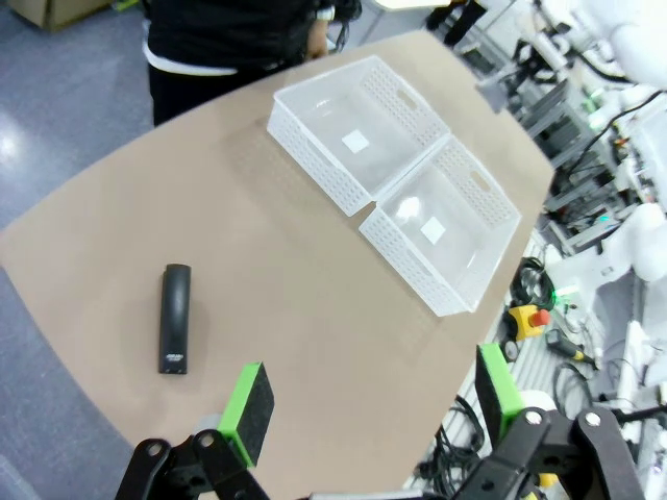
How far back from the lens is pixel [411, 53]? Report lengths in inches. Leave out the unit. 34.9
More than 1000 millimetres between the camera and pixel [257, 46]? no
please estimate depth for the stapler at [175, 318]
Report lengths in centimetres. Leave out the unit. 36.1
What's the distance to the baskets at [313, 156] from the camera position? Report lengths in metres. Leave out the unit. 0.534
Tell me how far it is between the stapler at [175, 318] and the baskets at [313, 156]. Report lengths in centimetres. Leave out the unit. 30.1
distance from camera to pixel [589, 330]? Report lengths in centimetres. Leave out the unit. 101.5
